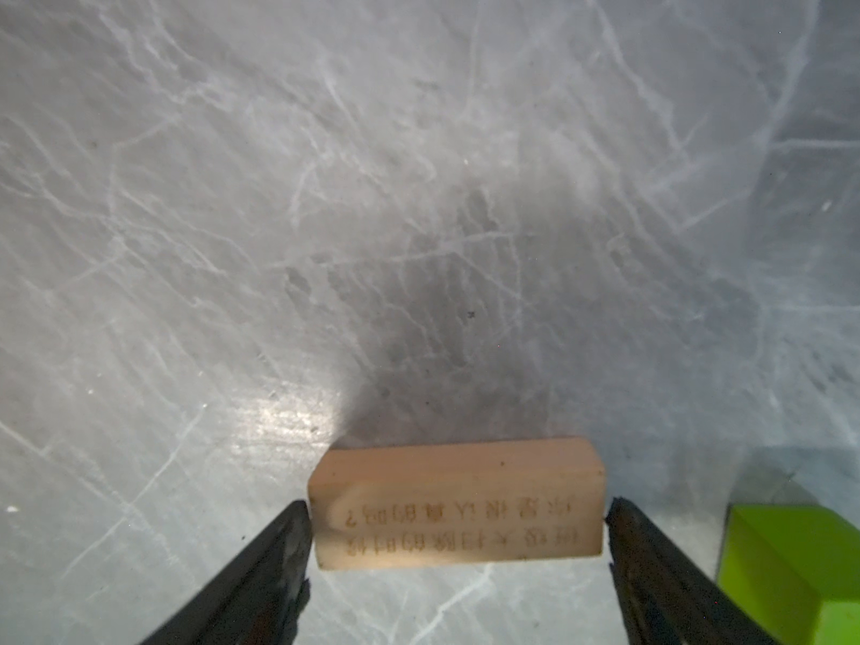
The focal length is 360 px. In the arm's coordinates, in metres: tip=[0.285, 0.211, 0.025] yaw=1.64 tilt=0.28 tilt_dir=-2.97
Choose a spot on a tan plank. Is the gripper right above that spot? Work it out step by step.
Tan plank: at (459, 491)
Spot straight below the gripper: (456, 519)
Error right in the image: about 0.001 m
Error up in the image: about 0.009 m
Image right, in the arm's axes = (cos(yaw), sin(yaw)) = (cos(1.64), sin(1.64)) = (-0.069, 0.998)
Image up, in the arm's axes = (-sin(yaw), cos(yaw)) = (-0.998, -0.069)
Move = error right * image right + error up * image up = 0.001 * (-0.069, 0.998) + 0.009 * (-0.998, -0.069) = (-0.009, 0.000) m
Goal = tip + move = (0.285, 0.211) + (-0.009, 0.000) = (0.276, 0.211) m
Distance to move = sqrt((-0.009)^2 + 0.000^2) = 0.009 m
Lined up (within 0.02 m)? 0.009 < 0.02, so yes
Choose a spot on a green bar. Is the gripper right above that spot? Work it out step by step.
Green bar: at (827, 575)
Spot straight below the gripper: (456, 519)
Error right in the image: about 0.090 m
Error up in the image: about -0.007 m
Image right, in the arm's axes = (cos(yaw), sin(yaw)) = (cos(1.64), sin(1.64)) = (-0.069, 0.998)
Image up, in the arm's axes = (-sin(yaw), cos(yaw)) = (-0.998, -0.069)
Move = error right * image right + error up * image up = 0.090 * (-0.069, 0.998) + (-0.007) * (-0.998, -0.069) = (0.001, 0.090) m
Goal = tip + move = (0.285, 0.211) + (0.001, 0.090) = (0.286, 0.301) m
Distance to move = sqrt(0.001^2 + 0.090^2) = 0.090 m
Lined up (within 0.02 m)? 0.090 >= 0.02, so no
